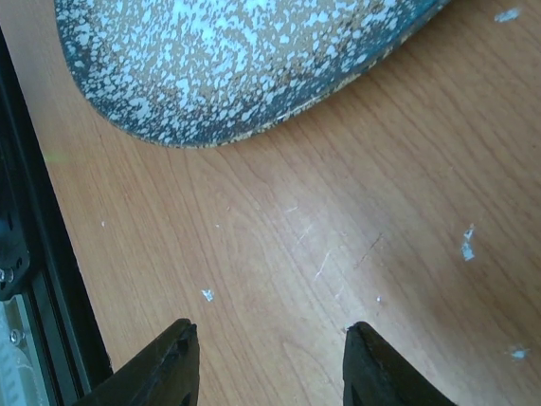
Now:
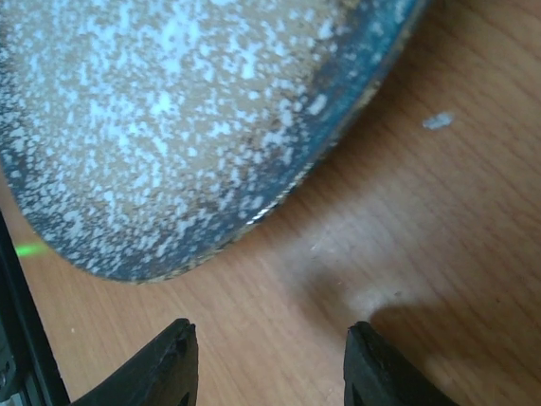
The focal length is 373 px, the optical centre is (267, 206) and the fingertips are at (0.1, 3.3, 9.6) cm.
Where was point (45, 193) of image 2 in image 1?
[109, 83]
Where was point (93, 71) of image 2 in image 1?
out of view
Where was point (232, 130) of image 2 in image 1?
[330, 18]
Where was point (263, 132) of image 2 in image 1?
[364, 15]
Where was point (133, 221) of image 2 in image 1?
[210, 101]
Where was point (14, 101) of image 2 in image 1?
[82, 0]
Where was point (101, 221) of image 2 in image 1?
[172, 104]
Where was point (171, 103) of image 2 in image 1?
out of view
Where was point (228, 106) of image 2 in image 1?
out of view
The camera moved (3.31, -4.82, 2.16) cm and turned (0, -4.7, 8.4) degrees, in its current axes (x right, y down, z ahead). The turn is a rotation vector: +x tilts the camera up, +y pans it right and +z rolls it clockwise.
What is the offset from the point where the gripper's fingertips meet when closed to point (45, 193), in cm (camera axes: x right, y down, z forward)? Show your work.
Same point in image 1: (109, 83)
Lens distortion: small
Corrected for the turn = (109, 83) rotated by (0, 4.7, -8.4) degrees = (128, 108)
Disparity in y = 108 - 193 = -85 px
Pixels from centre = 108 - 206 = -98 px
Depth = (focal length * move down - pixels from centre * move ahead) / disparity = (373 * (-4.82) - (-98) * 2.16) / (-85) = (-1797.86 - (-211.68)) / (-85) = -1586.18 / (-85) = 18.7 cm
Right of the camera: about -11.3 cm
Down from the camera: about -0.7 cm
Offset = (right, down, depth) - fingertips = (-11.3, -0.7, 18.7) - (0.1, 3.3, 9.6) = (-11.4, -4.0, 9.1) cm
If I closed now, would that point be between the fingertips? no
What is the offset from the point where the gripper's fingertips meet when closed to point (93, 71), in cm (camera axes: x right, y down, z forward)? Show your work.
Same point in image 1: out of view, so can't triangulate
Depth by eye: about 16.0 cm
Right of the camera: about -7.6 cm
Down from the camera: about -5.9 cm
Offset = (right, down, depth) - fingertips = (-7.6, -5.9, 16.0) - (0.1, 3.3, 9.6) = (-7.7, -9.2, 6.4) cm
If I closed now, would that point be between the fingertips? no
